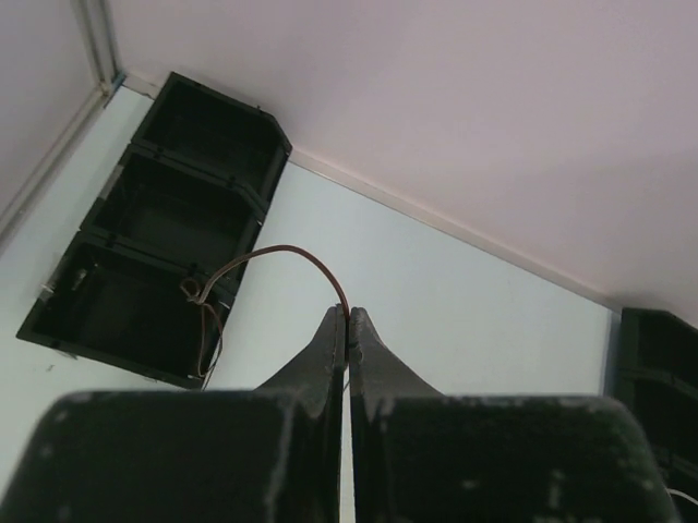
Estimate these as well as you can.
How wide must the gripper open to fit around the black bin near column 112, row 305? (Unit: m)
0.119 m
